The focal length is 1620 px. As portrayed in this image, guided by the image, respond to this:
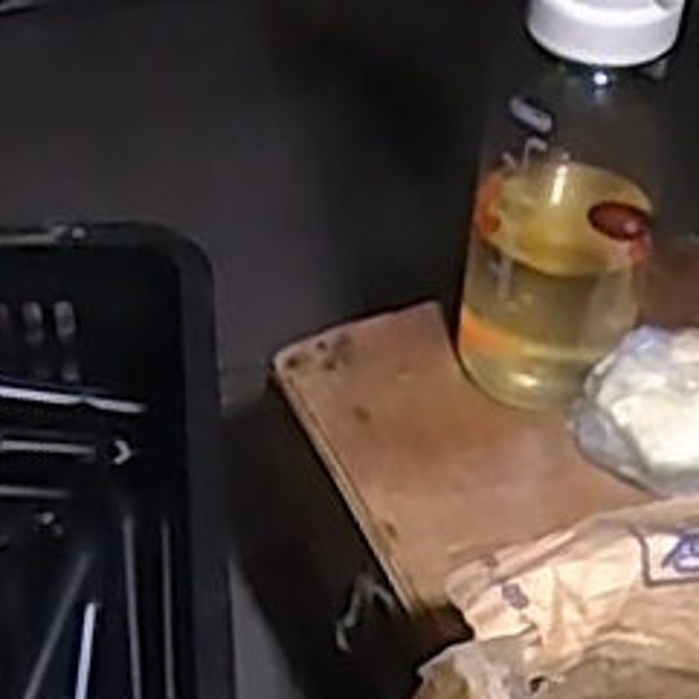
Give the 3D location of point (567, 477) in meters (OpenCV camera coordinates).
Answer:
(0.107, 0.063, 0.794)

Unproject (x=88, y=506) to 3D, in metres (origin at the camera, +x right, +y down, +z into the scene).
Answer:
(-0.134, 0.081, 0.837)

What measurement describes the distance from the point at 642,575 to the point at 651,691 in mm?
63

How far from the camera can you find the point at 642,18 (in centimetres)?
67.2

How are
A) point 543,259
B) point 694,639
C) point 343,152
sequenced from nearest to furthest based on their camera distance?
point 694,639 < point 543,259 < point 343,152

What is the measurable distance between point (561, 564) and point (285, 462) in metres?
0.396

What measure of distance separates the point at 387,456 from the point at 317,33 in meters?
0.588

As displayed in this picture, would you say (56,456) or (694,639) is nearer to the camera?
(694,639)

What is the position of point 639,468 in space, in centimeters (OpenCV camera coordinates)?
(13.9, 5.7, 77.3)

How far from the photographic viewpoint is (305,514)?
979 mm

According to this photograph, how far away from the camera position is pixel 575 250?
0.797 metres

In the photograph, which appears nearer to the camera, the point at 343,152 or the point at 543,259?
the point at 543,259

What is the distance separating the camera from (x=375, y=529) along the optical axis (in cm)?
77.6

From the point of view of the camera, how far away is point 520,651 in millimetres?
581

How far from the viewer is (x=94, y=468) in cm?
82.9

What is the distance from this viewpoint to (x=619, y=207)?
30.59 inches

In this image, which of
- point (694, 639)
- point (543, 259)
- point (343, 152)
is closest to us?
point (694, 639)

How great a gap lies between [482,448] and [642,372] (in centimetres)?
8.6

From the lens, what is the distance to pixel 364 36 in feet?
4.285

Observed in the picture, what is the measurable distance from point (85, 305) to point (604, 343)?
262 mm

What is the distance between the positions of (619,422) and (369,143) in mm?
557

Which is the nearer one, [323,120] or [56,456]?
[56,456]

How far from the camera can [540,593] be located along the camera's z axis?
59.8 centimetres
